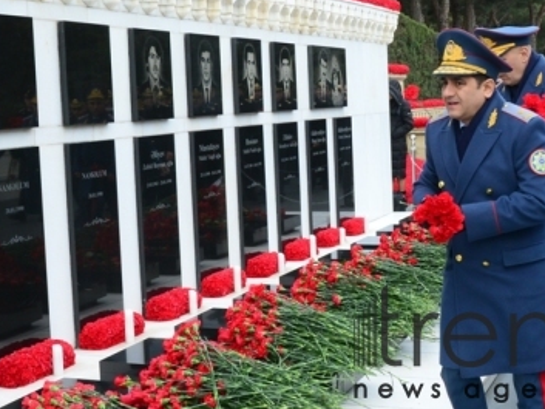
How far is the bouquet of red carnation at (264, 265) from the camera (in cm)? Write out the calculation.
Opposite edges: (245, 265), (278, 265)
True size ≈ 30.0 cm
Size in the image = 278 - 245 = 33 px
Focal length ≈ 1020 px
Depth = focal length · true size / size in the image = 1020 · 30.0 / 33 = 927.3 cm
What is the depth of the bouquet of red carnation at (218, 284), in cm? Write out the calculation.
Opposite edges: (200, 281), (243, 273)
True size ≈ 35.6 cm
Size in the image = √((243 - 200)² + (281 - 273)²) = 44 px
Depth = focal length · true size / size in the image = 1020 · 35.6 / 44 = 825.3 cm
